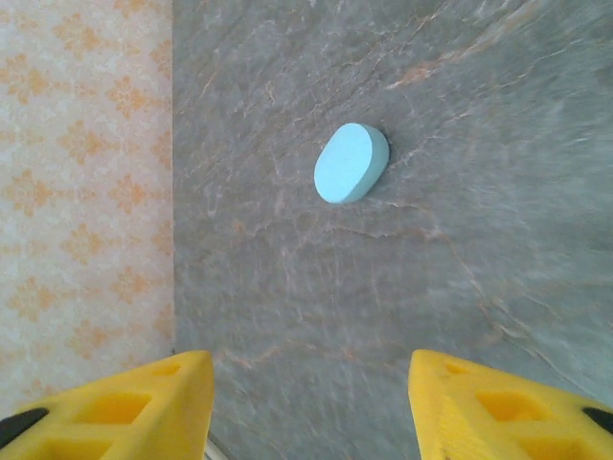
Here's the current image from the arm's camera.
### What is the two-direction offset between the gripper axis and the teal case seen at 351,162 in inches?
Right by 1 inch; up by 0 inches

